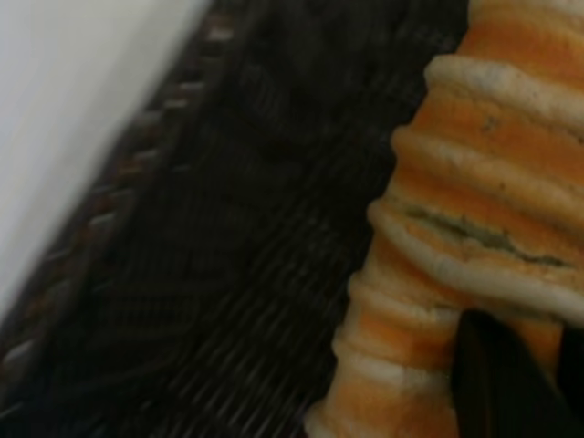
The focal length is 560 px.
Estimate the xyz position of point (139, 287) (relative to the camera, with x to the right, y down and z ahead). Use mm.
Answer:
(-62, 24, 220)

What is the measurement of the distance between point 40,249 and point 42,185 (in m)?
0.031

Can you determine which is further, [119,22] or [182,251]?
[119,22]

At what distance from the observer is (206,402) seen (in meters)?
0.250

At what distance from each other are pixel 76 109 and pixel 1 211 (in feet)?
0.205

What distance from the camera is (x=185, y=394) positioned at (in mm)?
252

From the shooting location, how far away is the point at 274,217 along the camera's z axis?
0.252 metres

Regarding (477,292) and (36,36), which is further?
(36,36)

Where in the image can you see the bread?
(484, 182)

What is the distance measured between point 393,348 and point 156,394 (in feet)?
0.551

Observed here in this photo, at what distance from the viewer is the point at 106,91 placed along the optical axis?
0.271 metres

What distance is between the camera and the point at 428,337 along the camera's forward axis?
117 mm

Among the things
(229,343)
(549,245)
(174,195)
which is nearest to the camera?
(549,245)

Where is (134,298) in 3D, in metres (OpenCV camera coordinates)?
(-0.066, 0.029, 0.225)

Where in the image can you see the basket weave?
[228, 228]

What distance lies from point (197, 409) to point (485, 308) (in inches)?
6.98

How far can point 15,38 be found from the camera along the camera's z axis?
0.914ft

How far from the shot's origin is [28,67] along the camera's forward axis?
277mm

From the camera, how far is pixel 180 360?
256mm
